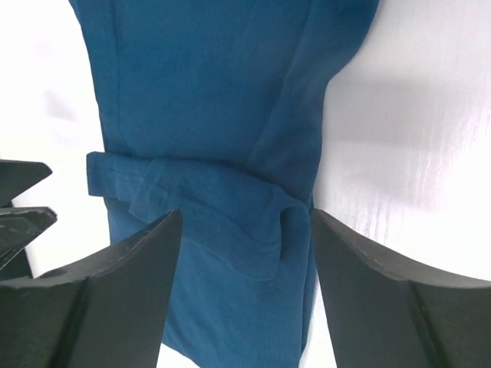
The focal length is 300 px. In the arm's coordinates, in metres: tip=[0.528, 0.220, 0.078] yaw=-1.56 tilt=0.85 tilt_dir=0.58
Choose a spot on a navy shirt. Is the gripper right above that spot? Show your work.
Navy shirt: pixel (210, 87)
Spot straight below the gripper: (274, 207)
Error right in the picture ≈ -0.054 m
Error up in the picture ≈ 0.073 m
Picture right, in the arm's axes = (cos(yaw), sin(yaw)) = (cos(-1.56), sin(-1.56)) = (0.011, -1.000)
Picture up, in the arm's axes = (-sin(yaw), cos(yaw)) = (1.000, 0.011)
Move = error right · picture right + error up · picture up = -0.054 · (0.011, -1.000) + 0.073 · (1.000, 0.011) = (0.072, 0.055) m
Target = tip + move = (0.528, 0.220) + (0.072, 0.055) = (0.600, 0.275) m
Distance to move = √(0.072² + 0.055²) = 0.091 m
Lined up (within 0.02 m)? 0.091 ≥ 0.02, so no
